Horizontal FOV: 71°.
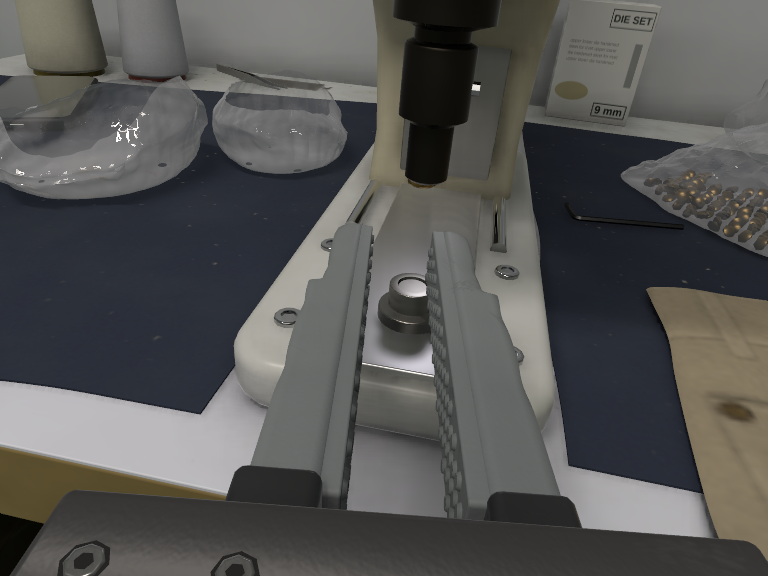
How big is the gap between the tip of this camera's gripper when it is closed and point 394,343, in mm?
35

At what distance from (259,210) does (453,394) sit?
0.825 feet

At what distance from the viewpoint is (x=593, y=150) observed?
48.5 centimetres

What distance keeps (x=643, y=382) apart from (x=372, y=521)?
0.185 m

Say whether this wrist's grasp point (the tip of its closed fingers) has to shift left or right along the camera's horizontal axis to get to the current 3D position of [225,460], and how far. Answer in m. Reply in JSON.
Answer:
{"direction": "left", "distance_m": 0.055}

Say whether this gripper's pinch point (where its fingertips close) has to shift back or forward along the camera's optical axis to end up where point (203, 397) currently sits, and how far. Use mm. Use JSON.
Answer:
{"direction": "forward", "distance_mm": 21}

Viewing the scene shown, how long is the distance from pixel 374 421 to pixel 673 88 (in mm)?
624

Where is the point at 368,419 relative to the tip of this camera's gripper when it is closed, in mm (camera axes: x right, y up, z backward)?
(-10, -55, -9)

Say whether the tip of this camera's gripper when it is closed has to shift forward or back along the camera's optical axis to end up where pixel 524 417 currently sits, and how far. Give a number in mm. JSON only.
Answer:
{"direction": "back", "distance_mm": 75}

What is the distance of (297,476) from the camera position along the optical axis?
7.4 centimetres

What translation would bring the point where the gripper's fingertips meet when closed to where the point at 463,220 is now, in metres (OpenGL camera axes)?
(0.036, 0.024, -0.108)

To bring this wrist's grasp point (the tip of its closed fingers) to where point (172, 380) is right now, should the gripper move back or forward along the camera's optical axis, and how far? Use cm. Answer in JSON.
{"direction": "forward", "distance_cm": 2.7}

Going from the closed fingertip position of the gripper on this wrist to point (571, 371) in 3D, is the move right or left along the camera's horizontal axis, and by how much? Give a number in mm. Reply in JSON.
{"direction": "right", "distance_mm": 71}

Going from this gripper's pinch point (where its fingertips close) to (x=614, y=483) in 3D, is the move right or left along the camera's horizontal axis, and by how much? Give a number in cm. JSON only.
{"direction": "right", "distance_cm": 6.9}

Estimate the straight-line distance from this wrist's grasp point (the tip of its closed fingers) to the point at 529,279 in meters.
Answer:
0.089

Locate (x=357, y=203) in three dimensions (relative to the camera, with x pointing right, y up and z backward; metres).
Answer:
(-0.014, 0.045, -0.281)

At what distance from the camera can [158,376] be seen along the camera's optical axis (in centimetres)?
19.6

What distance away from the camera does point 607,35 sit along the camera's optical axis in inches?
21.07

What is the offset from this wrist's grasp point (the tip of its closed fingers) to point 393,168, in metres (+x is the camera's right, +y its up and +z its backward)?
(0.001, 0.059, -0.146)

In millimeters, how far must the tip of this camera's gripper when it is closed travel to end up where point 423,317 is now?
32
